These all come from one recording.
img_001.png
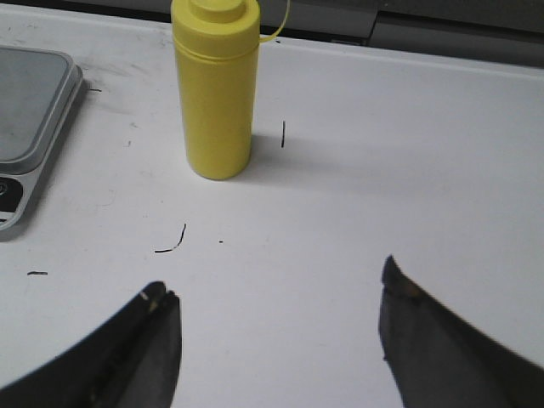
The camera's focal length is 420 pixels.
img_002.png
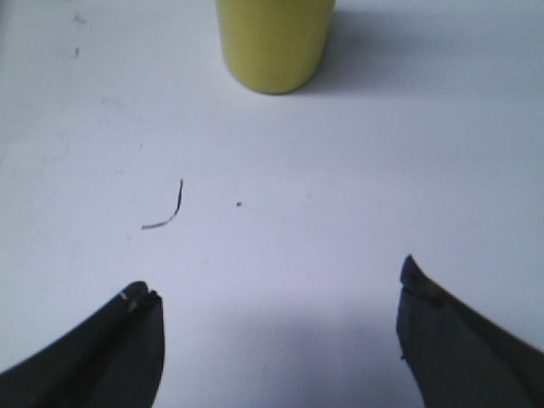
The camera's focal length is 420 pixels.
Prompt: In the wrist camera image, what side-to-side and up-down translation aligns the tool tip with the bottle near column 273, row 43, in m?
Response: 0.002 left, then 0.068 up

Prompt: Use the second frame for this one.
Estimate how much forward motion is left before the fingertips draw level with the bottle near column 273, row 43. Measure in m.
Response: 0.129

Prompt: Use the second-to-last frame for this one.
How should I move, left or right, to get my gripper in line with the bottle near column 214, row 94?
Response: left

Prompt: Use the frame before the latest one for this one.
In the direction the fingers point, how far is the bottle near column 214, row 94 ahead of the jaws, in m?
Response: 0.217

